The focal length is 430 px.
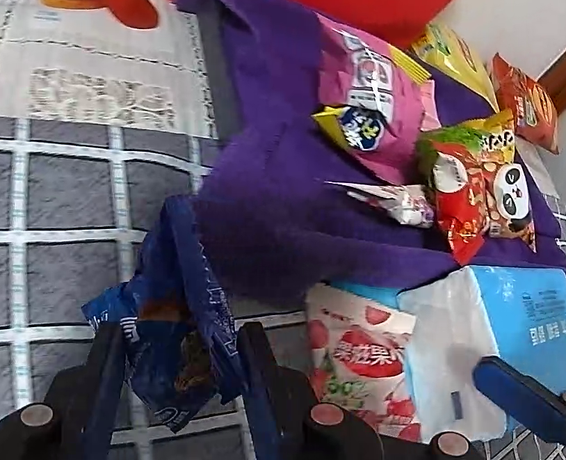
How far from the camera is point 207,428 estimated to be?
0.151 metres

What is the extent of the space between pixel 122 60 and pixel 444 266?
21.2 centimetres

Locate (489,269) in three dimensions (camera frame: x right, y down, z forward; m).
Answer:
(0.110, 0.020, 0.206)

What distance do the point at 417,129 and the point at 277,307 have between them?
13.6 centimetres

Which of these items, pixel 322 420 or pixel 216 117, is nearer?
pixel 322 420

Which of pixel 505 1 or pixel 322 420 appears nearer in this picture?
pixel 322 420

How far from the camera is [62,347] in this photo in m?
0.131

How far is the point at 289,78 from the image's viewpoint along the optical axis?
0.283 m

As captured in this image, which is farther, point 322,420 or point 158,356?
point 158,356

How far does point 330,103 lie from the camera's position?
24.6 cm

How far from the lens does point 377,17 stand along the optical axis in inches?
12.96

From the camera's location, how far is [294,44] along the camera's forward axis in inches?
11.86

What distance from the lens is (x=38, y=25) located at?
0.650 feet

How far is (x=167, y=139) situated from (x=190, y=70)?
0.071m

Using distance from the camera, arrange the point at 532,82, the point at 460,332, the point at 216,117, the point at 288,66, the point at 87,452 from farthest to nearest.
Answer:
the point at 532,82 > the point at 288,66 > the point at 216,117 > the point at 460,332 > the point at 87,452

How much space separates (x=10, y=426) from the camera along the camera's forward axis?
0.061 m

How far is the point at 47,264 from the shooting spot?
141 mm

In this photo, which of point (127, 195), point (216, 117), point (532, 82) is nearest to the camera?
point (127, 195)

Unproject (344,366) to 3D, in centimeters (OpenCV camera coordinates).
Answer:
(2.9, 5.8, 18.0)

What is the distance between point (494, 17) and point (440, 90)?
0.881ft

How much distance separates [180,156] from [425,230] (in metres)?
0.149

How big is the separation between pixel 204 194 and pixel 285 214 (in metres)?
0.033

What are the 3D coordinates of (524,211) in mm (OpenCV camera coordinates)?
(181, -12, 279)
